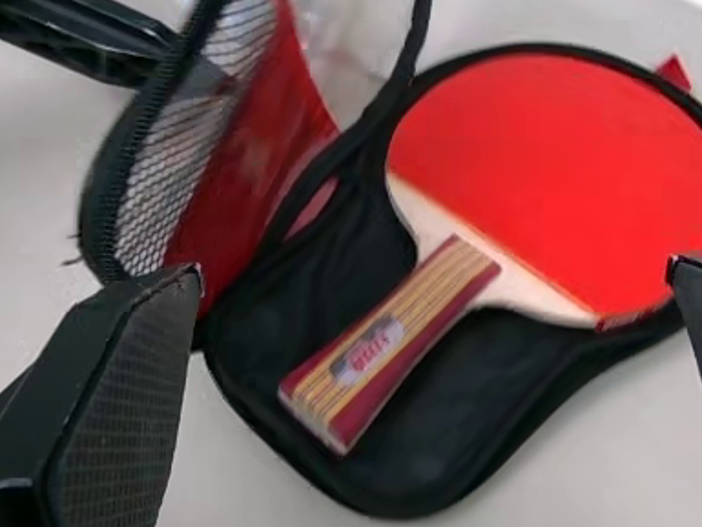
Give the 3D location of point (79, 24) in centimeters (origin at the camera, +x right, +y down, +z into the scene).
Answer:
(-8.3, -7.3, 21.5)

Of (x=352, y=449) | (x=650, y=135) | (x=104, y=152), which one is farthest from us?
(x=650, y=135)

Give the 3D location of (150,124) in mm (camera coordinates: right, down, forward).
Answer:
(-46, -32, 166)

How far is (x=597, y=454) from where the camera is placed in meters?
0.271

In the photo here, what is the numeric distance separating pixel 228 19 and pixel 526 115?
0.693ft

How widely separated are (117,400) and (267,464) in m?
0.189

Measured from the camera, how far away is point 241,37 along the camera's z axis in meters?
0.195

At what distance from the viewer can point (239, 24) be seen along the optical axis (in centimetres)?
19.1

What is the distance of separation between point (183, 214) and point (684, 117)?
0.282m

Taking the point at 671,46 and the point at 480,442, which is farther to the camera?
the point at 671,46

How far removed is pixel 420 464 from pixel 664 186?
0.615 ft

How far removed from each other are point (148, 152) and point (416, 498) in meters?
0.145

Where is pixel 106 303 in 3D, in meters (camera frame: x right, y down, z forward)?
(-0.028, 0.005, 0.082)

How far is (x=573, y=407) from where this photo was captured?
283 mm

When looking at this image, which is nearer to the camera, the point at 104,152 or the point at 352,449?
the point at 104,152

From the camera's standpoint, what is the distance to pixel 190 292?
0.105 metres

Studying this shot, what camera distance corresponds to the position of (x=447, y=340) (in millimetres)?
279

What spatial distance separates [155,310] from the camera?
0.290ft

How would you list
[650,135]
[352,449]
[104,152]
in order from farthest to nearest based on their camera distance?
[650,135] → [352,449] → [104,152]

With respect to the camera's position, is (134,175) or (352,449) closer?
(134,175)

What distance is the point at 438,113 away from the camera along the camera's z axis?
351 mm

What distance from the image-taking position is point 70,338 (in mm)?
76

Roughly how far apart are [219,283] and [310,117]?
8.0 centimetres
